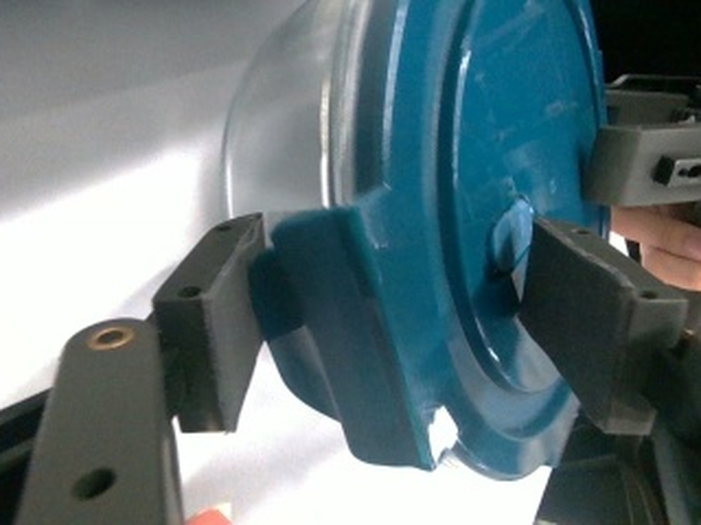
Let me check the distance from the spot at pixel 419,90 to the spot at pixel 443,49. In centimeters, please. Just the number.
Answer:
1.1
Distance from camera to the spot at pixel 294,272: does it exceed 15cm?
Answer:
no
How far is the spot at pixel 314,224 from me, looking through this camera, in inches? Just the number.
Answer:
2.9
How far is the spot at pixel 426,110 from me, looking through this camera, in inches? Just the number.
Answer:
3.1
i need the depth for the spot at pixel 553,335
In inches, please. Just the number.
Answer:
3.7
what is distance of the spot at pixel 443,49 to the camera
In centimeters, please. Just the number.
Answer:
8.1
